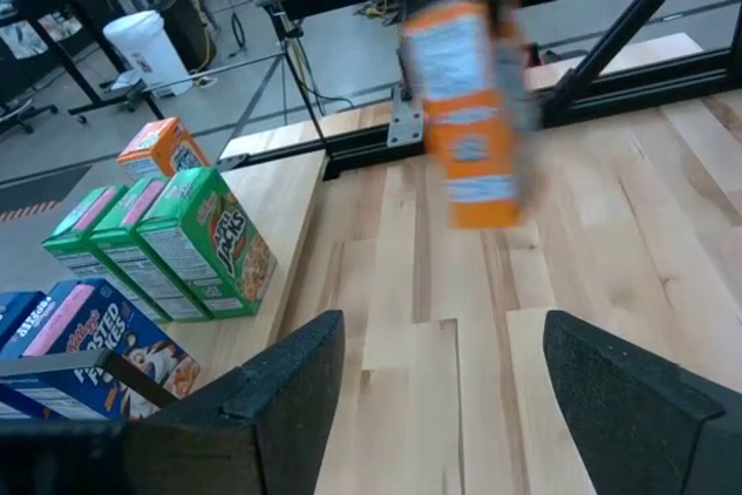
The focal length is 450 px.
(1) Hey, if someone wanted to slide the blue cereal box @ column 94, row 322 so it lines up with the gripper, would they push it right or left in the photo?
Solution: right
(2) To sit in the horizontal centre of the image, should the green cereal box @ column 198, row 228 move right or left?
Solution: right
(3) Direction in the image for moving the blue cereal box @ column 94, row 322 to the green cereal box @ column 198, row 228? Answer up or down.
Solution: up
